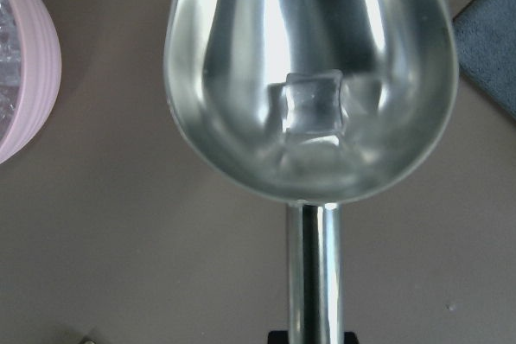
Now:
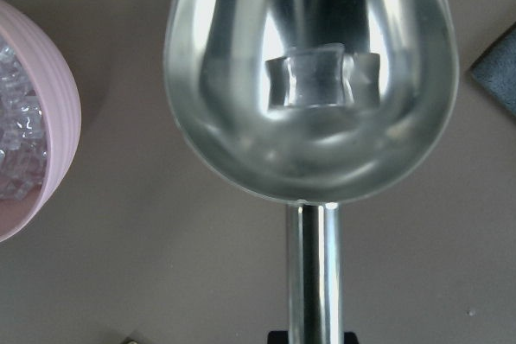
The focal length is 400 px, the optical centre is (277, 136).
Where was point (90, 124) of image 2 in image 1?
[69, 93]
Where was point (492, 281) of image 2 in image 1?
[470, 268]
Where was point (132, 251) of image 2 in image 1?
[97, 231]
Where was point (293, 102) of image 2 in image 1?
moved
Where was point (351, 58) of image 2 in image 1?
moved
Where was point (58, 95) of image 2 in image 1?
[38, 35]
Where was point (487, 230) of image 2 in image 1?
[461, 209]
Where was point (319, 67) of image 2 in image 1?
moved
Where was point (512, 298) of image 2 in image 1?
[493, 289]
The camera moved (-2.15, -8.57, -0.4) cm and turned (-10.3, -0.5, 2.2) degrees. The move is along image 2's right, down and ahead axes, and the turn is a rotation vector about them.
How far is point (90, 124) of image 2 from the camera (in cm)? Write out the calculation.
Same point in image 1: (69, 93)
Lens distortion: small
With the camera's turn undone = (69, 93) rotated by (10.3, 0.5, -2.2) degrees = (63, 27)
Shift in y = 27 - 124 = -97 px
Pixels from centre = 27 - 136 = -109 px
Depth = (focal length * move down - pixels from centre * move ahead) / shift = (400 * (-8.57) - (-109) * (-0.4)) / (-97) = (-3428 - 43.6) / (-97) = -3471.6 / (-97) = 35.8 cm
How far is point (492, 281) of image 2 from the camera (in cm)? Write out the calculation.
Same point in image 1: (470, 268)
Lens distortion: small
With the camera's turn undone = (470, 268) rotated by (10.3, 0.5, -2.2) degrees = (470, 185)
Shift in y = 185 - 281 = -96 px
Pixels from centre = 185 - 136 = 49 px
Depth = (focal length * move down - pixels from centre * move ahead) / shift = (400 * (-8.57) - 49 * (-0.4)) / (-96) = (-3428 - (-19.6)) / (-96) = -3408.4 / (-96) = 35.5 cm
